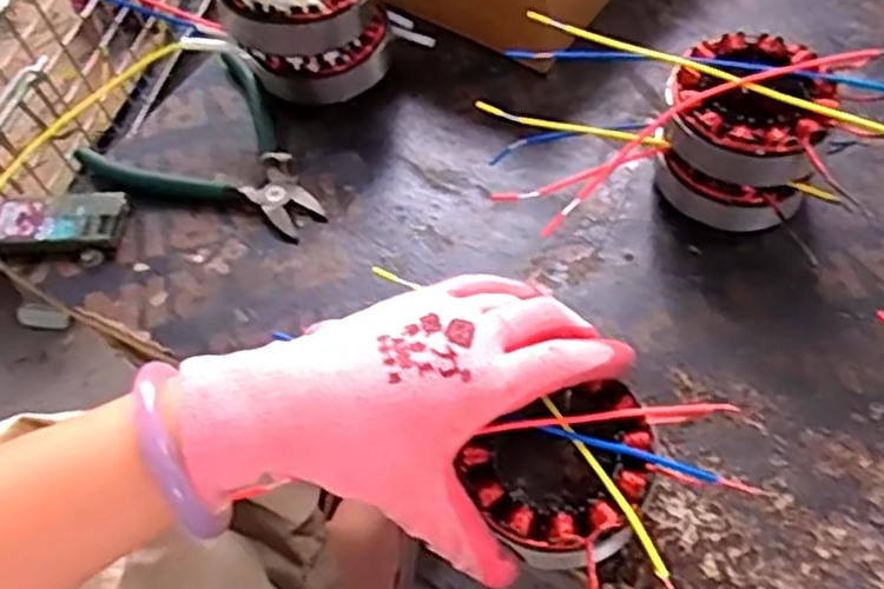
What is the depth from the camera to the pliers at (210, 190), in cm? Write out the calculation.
Opposite edges: (220, 57), (323, 209)
True size parallel to the image plane ≈ 10.7 cm
Apparent size = √((323 − 220)² + (209 − 57)²) = 184 px
Focal length ≈ 810 px
Depth = focal length × true size / apparent size = 810 × 10.7 / 184 = 47.1 cm
